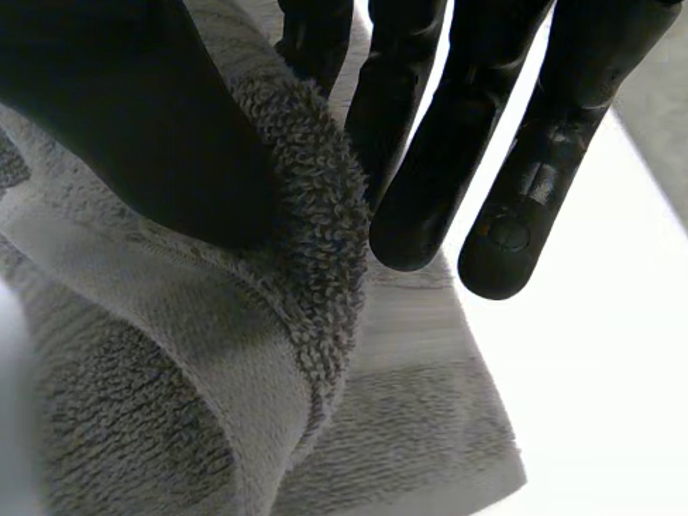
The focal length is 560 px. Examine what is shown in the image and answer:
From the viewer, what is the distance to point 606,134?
0.585 meters

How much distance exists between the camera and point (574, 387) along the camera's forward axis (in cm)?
39.9

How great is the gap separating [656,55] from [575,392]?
1.355 ft

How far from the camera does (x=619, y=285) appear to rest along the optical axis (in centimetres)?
47.3

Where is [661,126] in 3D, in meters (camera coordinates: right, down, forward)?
(0.345, -0.143, 0.617)

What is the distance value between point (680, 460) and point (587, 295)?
14.5cm

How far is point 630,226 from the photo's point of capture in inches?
20.68

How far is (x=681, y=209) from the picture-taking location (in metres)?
0.614

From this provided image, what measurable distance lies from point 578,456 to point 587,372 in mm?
65

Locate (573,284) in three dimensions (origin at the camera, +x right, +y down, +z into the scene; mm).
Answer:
(179, 21, 438)

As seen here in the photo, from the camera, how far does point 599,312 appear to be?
44.5 cm

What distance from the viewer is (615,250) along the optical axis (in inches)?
19.32

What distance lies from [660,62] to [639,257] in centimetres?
23.9

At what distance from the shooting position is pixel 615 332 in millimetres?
446

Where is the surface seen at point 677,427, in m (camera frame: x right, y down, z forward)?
(0.265, 0.135, 0.442)

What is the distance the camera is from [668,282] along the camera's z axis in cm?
52.5
